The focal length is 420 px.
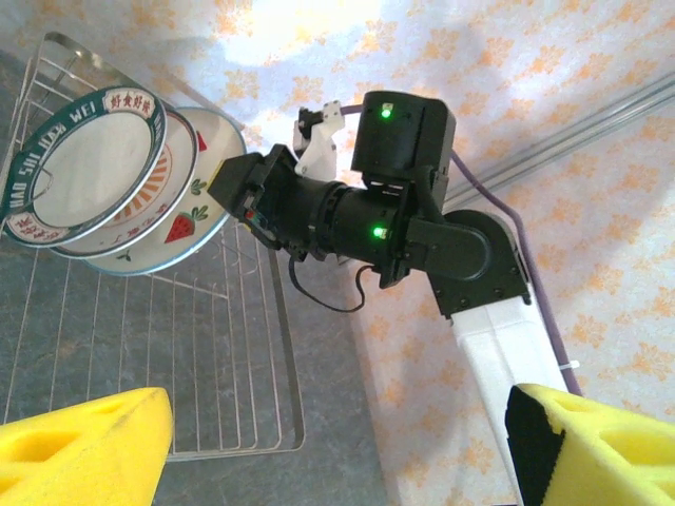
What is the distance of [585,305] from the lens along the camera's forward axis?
698mm

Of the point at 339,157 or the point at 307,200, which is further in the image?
the point at 339,157

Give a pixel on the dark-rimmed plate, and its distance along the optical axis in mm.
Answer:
(90,158), 392 mm

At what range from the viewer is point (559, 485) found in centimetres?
7.2

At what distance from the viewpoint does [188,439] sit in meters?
0.457

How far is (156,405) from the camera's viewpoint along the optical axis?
8.9 centimetres

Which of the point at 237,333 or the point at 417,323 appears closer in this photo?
the point at 237,333

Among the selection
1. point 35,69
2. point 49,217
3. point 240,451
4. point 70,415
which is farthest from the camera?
point 240,451

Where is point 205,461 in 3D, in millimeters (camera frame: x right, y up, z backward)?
(-143, -233, -463)

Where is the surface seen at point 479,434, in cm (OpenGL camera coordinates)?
(26.0, -32.0, -73.0)

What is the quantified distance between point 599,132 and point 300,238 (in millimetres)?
699

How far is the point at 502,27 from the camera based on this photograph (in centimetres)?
57.6

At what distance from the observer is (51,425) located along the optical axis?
0.242 ft

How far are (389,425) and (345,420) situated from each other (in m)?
0.157

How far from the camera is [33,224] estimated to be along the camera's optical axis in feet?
1.200

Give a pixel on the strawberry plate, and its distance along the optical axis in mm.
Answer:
(195, 226), 394 mm

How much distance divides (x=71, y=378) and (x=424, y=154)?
1.226 feet

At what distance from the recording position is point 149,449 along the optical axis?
0.283ft

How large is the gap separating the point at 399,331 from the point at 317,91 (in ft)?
1.688
